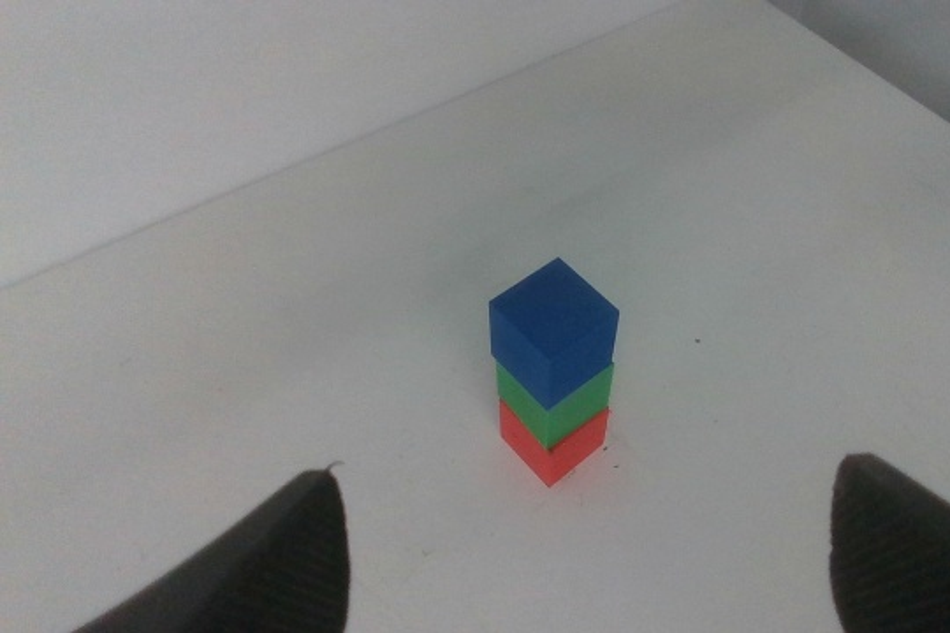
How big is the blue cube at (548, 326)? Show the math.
Actual size: about 6.6 cm
Edge pixels: (511, 289), (596, 373)
Size in pixels = sqrt((596 - 511)^2 + (373 - 289)^2) = 120 px
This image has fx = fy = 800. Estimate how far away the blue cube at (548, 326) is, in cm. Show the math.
Distance from the camera = focal length * actual size / size in pixels = 800 * 6.6 / 120 = 44.0 cm
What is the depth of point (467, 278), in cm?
64.1
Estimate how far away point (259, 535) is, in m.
0.094
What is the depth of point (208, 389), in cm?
56.4
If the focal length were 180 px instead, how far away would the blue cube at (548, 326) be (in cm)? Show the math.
Distance from the camera = focal length * actual size / size in pixels = 180 * 6.6 / 120 = 9.9 cm
